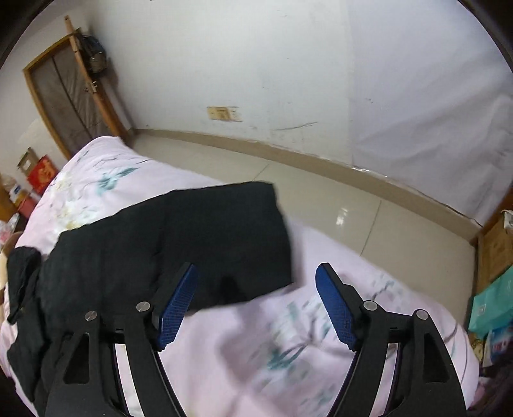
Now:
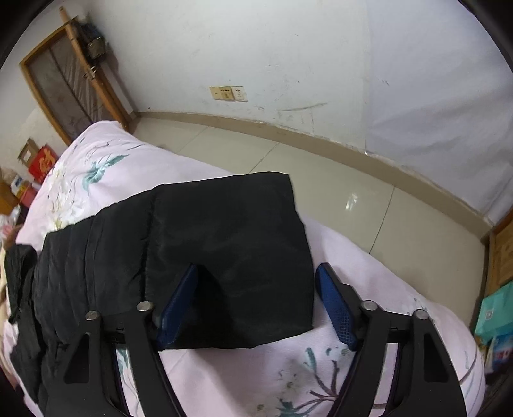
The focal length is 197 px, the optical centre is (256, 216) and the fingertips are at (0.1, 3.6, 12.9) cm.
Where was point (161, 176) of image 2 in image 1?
[172, 184]
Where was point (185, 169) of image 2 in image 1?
[191, 179]
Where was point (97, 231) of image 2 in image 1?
[118, 227]
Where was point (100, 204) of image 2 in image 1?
[117, 207]
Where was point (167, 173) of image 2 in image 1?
[177, 182]
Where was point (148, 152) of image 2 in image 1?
[155, 166]
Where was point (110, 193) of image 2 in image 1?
[127, 197]
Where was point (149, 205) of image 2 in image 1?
[165, 206]
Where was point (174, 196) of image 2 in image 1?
[185, 200]
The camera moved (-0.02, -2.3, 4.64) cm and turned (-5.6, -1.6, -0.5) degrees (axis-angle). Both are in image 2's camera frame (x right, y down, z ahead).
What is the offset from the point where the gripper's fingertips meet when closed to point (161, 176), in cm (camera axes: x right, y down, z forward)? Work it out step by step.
Same point in image 1: (172, 184)
Lens distortion: too large to triangulate
Depth by eye ~ 21.0 cm
Right of the camera ~ -11.2 cm
Down from the camera ~ -4.7 cm
From the fingertips = (right, down, depth) - fingertips = (-11.2, -4.7, 21.0) - (0.1, 3.6, 12.9) = (-11.3, -8.3, 8.1) cm
Between the fingers? no
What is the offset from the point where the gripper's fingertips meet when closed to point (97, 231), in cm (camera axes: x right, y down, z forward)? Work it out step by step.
Same point in image 1: (118, 227)
Lens distortion: too large to triangulate
Depth by eye ~ 14.7 cm
Right of the camera ~ -15.6 cm
Down from the camera ~ 1.4 cm
From the fingertips = (right, down, depth) - fingertips = (-15.6, 1.4, 14.7) - (0.1, 3.6, 12.9) = (-15.7, -2.2, 1.8) cm
Between the fingers? no
